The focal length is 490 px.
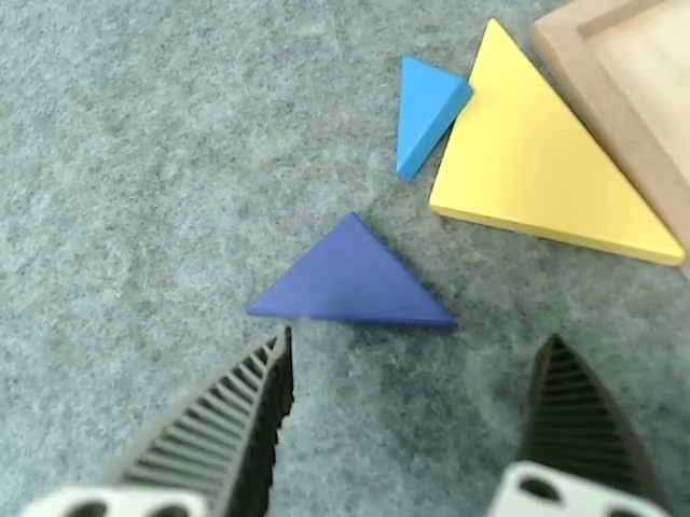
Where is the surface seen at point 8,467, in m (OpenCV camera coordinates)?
(-0.128, 0.078, 0.184)

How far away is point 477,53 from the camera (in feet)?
0.55

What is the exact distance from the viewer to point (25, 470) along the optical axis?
182mm

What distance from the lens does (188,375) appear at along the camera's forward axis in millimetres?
170

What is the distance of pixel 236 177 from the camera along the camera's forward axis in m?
0.18

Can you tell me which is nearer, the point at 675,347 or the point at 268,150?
the point at 675,347

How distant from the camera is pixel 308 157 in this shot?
177mm

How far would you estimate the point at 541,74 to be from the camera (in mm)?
161

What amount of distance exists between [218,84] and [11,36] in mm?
151

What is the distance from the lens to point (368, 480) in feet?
0.47

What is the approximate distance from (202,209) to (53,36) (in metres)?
0.15

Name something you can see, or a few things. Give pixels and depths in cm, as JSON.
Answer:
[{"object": "yellow triangle", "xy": [538, 171], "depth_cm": 14.4}, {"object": "dark blue triangle", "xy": [352, 282], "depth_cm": 14.8}]

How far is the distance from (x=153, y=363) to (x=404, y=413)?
0.303 ft

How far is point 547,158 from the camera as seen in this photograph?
0.473 feet

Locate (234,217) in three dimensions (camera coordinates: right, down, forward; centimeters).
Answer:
(-4.1, -1.7, 18.1)

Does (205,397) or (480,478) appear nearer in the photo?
(205,397)

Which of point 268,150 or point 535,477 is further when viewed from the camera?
point 268,150

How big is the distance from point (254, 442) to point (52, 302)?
0.486 ft
